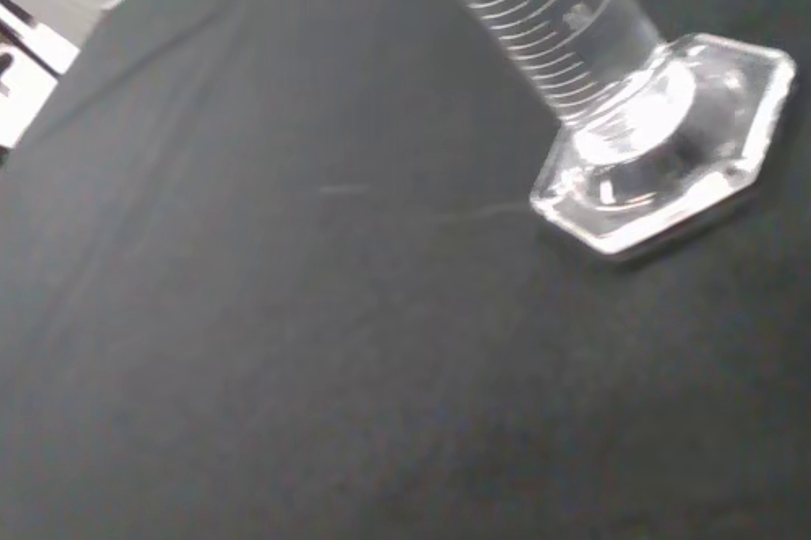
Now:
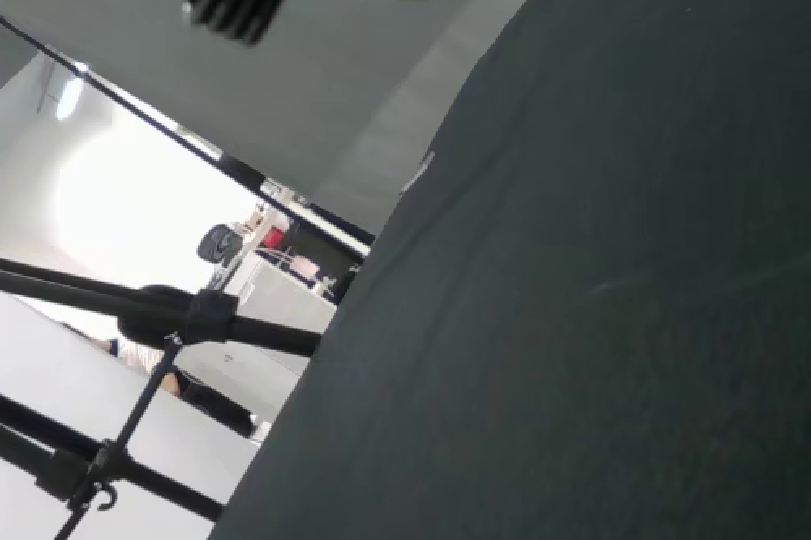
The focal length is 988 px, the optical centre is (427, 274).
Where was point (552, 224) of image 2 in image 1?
[277, 113]
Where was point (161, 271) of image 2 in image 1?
out of view
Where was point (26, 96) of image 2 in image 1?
out of view
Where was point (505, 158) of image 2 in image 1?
[228, 20]
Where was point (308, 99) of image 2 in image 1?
out of view
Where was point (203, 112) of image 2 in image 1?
out of view
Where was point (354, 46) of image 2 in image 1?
out of view
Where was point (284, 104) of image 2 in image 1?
out of view
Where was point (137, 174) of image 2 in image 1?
out of view
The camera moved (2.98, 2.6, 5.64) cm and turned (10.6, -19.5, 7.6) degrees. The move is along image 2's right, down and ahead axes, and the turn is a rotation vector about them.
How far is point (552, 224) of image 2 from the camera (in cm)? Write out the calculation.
In image 1: (277, 113)
Lens distortion: small
Corrected for the turn = (277, 113) rotated by (-10.6, 19.5, -7.6) degrees = (609, 297)
Shift in y = 297 - 224 = 73 px
Pixels from centre = 297 - 274 = 23 px
Depth = (focal length * move down - pixels from centre * move ahead) / shift = (988 * 2.6 - 23 * 5.64) / 73 = (2568.8 - 129.72) / 73 = 2439.08 / 73 = 33.4 cm
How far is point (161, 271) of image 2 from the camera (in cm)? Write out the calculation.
In image 1: out of view, so can't triangulate
Estimated depth ~ 579.1 cm
